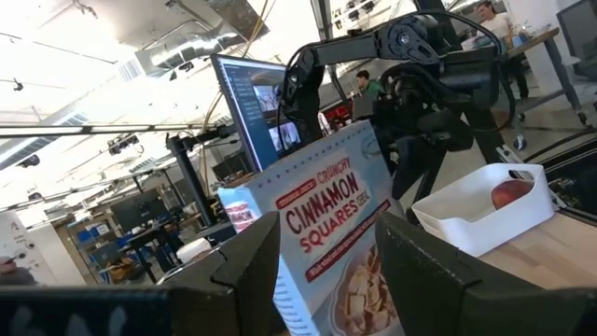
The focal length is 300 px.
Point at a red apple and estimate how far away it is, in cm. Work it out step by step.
Position in the image: (508, 192)
Edge pixels: (493, 200), (527, 181)
Apparent span = sqrt((527 - 493)**2 + (200 - 181)**2) = 39 px
Real span ~ 6.0 cm
Distance = focal length * real span / apparent span = 300 * 6.0 / 39 = 46.2 cm
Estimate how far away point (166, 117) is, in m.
4.60
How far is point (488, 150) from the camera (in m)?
0.60
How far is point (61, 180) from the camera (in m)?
4.50
